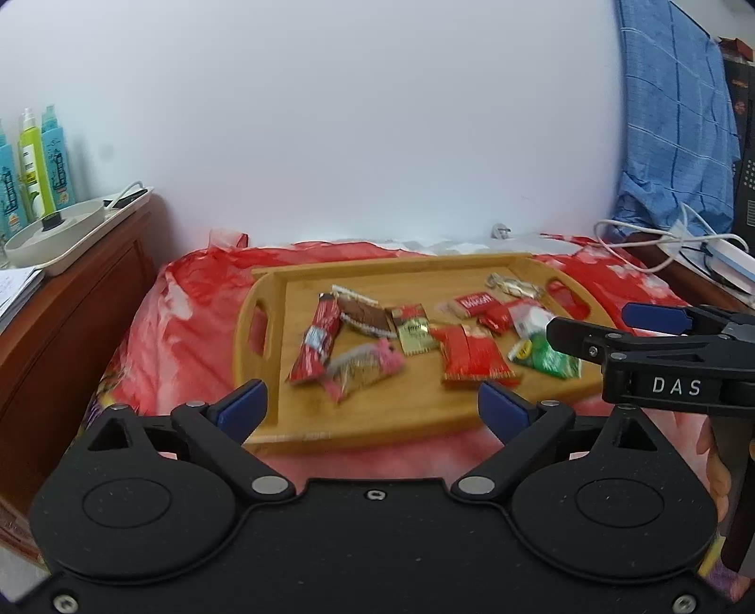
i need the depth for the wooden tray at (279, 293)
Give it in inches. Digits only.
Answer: 15
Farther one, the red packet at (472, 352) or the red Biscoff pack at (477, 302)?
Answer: red Biscoff pack
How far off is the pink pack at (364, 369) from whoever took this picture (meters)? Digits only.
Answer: 0.26
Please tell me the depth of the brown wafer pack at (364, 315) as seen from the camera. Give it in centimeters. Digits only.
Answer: 33
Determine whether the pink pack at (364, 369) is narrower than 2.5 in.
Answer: Yes
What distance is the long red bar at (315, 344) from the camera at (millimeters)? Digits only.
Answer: 289
